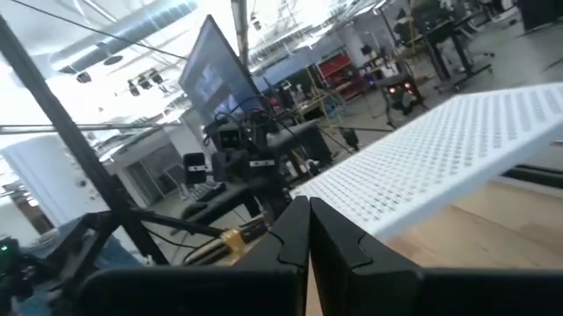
**Tell me how much farther the gripper must advance to line up with the white perforated stand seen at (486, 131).
A: 0.078 metres
B: 0.050 metres
C: 0.195 metres
D: 0.124 metres**
C: 0.195 metres

**Which way is the white perforated stand from the fingertips, left or right, and how far?
A: 0.203 metres left
B: 0.203 metres right**
B: 0.203 metres right

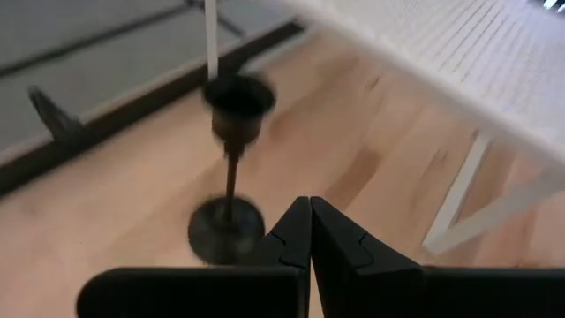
**Tell me how much farther the gripper must advance to line up with the black candle stick holder seen at (226, 225).
A: 0.057 metres
B: 0.123 metres
C: 0.084 metres**
B: 0.123 metres

**Which way is the black candle stick holder seen at (226, 225) from the fingertips, left or right, and how far?
A: 0.062 metres right
B: 0.062 metres left**
B: 0.062 metres left

